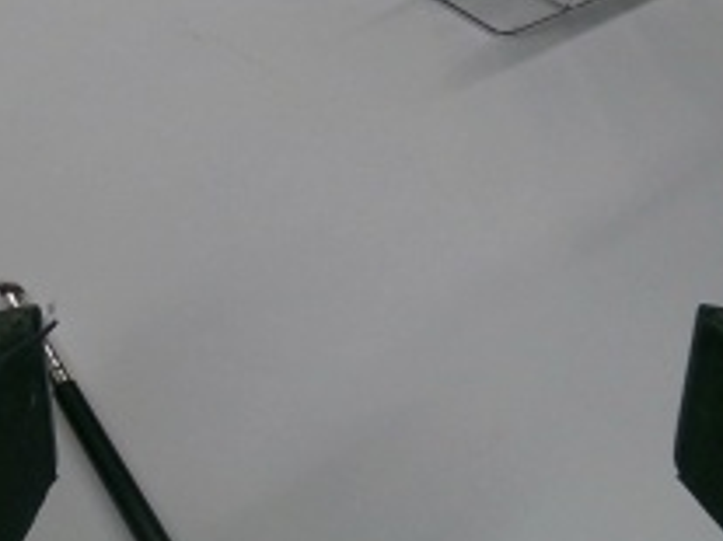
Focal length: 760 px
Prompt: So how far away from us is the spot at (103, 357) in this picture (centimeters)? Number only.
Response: 21.9

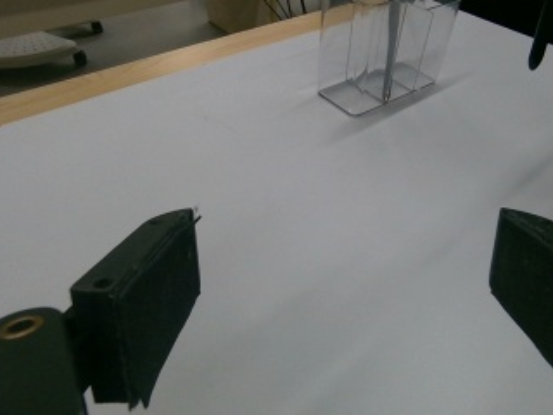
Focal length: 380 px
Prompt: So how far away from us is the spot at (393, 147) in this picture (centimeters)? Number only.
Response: 32.0

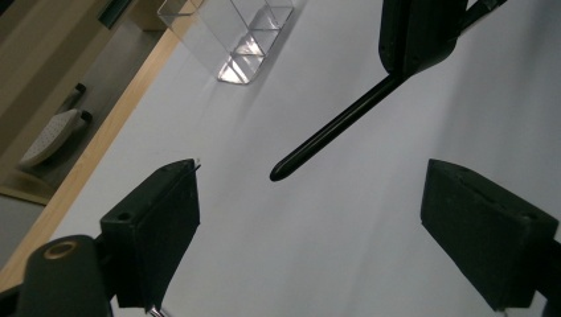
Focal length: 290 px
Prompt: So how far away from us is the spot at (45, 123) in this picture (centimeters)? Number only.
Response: 118.6

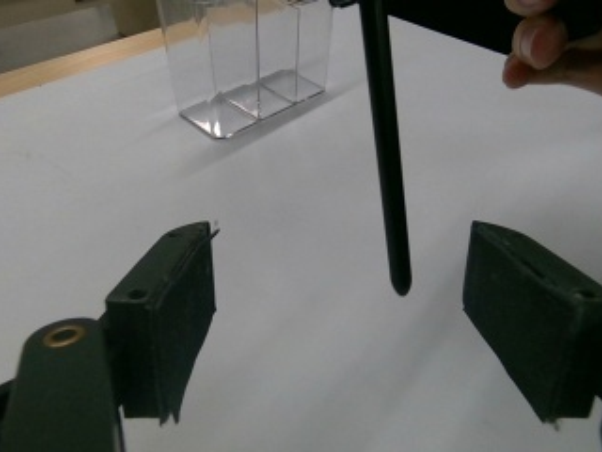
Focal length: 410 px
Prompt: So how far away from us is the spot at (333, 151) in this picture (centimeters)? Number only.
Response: 31.5

